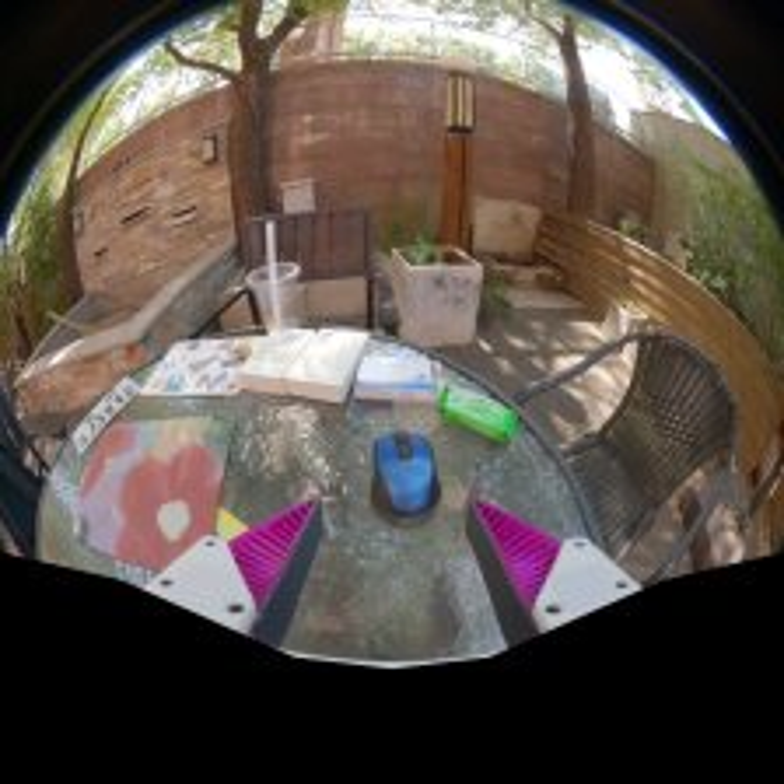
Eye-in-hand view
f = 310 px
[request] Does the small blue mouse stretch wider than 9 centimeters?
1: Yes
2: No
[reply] 2: No
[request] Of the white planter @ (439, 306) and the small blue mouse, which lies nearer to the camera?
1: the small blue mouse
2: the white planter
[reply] 1: the small blue mouse
